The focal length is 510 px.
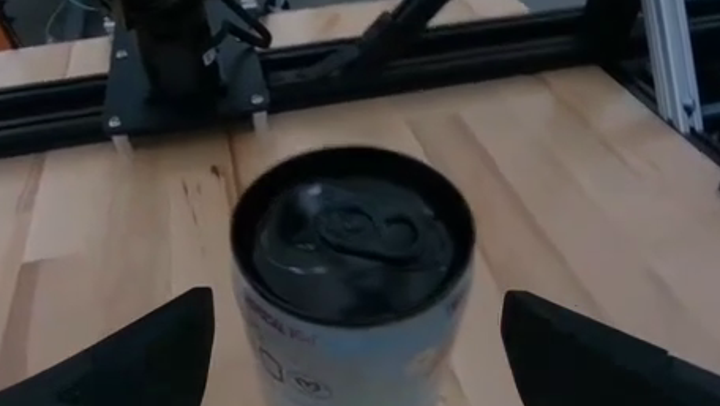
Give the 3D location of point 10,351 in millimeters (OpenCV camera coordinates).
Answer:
(-187, 79, 255)

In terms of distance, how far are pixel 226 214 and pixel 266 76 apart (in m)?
0.146

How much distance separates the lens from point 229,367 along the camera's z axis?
0.831ft

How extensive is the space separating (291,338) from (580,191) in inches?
11.81

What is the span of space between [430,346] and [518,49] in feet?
1.346

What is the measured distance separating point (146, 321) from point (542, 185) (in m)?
0.322

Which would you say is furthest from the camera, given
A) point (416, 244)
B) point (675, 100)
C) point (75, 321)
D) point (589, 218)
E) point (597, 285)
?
point (675, 100)

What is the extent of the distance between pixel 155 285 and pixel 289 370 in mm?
206

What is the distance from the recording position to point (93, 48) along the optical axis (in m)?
0.499

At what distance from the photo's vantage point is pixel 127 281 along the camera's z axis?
292 millimetres

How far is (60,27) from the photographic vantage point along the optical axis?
7.409ft

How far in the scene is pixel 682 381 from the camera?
0.226ft

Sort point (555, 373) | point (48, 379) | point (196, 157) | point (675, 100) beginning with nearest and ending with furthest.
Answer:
point (48, 379) < point (555, 373) < point (196, 157) < point (675, 100)

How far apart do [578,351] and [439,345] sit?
0.121 feet

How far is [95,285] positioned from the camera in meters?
0.289

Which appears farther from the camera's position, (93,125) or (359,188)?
(93,125)

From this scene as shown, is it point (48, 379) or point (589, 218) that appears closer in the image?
point (48, 379)

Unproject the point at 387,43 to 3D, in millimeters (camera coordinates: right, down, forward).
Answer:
(21, -124, 407)

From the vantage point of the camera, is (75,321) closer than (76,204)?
Yes

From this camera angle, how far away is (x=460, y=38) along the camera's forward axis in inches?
18.49

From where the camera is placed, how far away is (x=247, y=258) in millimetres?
108

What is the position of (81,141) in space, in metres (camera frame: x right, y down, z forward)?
(-0.216, -0.048, 0.384)

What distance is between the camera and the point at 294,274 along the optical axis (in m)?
0.105
